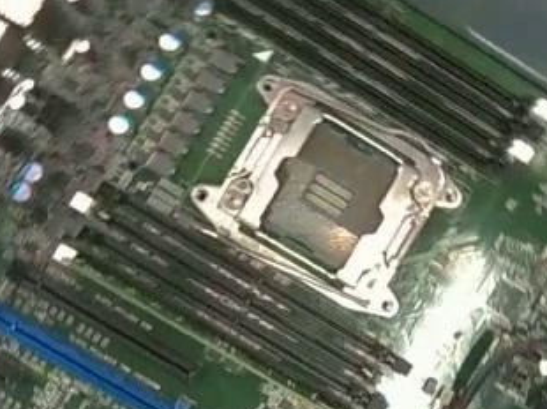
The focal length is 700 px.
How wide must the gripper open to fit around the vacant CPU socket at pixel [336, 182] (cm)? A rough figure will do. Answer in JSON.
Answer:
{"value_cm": 5}
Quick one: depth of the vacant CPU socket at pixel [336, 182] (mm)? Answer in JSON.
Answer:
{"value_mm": 307}
